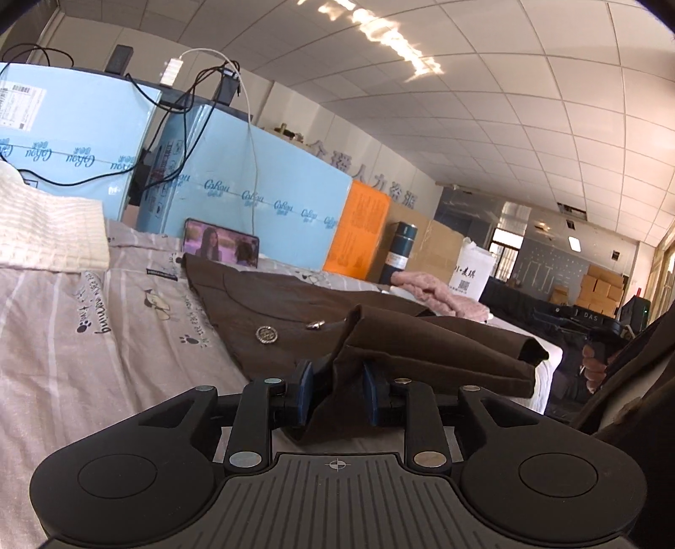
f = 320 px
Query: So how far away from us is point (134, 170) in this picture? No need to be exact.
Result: Somewhere near 0.4 m.
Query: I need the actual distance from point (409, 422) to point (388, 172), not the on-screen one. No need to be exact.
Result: They're about 5.8 m apart.
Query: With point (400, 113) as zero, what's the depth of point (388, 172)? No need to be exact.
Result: by 1.8 m
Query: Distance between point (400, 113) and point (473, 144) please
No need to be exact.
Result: It's about 1.1 m.
